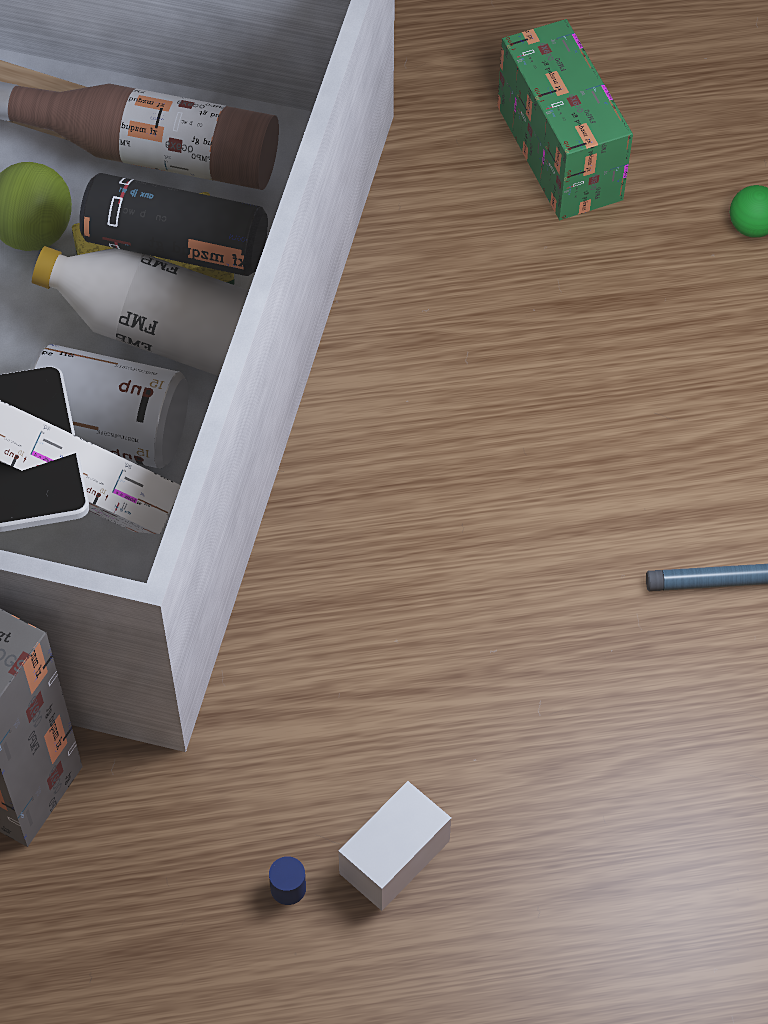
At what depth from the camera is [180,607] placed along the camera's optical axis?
149.6 centimetres

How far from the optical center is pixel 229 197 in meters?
1.872

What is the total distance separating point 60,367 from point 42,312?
13.0cm

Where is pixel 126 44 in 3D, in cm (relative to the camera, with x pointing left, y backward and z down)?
(21.4, -190.5, -38.9)

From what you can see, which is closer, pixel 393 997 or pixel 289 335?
pixel 393 997

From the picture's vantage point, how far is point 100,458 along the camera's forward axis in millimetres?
1551

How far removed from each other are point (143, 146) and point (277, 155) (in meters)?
0.130

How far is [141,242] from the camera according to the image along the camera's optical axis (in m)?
1.708

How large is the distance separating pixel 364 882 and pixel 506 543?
29.8cm

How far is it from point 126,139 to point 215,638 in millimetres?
431

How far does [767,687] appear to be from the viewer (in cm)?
165.2

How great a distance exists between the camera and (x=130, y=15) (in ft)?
6.144

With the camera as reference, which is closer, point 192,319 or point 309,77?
point 192,319

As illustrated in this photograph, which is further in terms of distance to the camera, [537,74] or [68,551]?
[537,74]

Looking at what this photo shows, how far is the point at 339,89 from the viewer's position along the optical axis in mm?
1651

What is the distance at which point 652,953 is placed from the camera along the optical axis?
5.087 feet

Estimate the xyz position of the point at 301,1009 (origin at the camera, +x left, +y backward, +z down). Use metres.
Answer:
(0.055, -1.530, 0.332)
